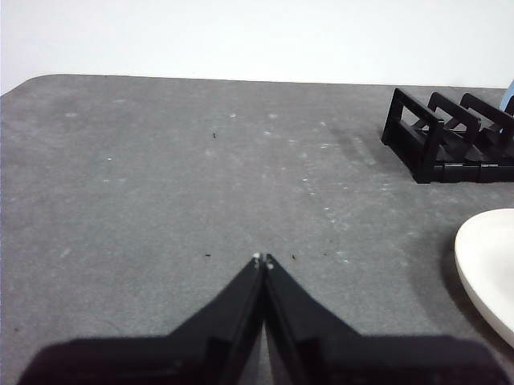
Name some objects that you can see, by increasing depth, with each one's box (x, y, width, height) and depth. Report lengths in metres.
white plate: [455, 209, 59, 137]; 0.321 m
black dish rack: [381, 88, 133, 95]; 0.447 m

